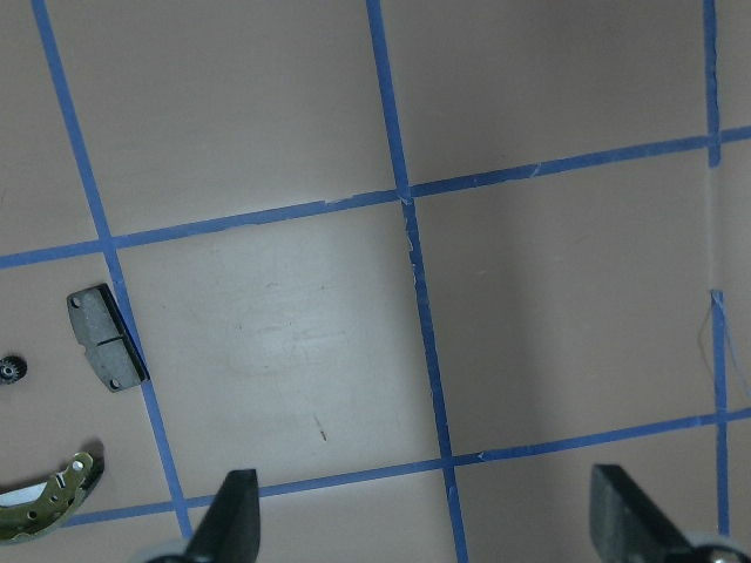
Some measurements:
### How far ahead of the fingertips is the gear, measured along the gripper's pointing direction?
28.1 cm

### Sideways move to line up with the gear, please.
left by 31.6 cm

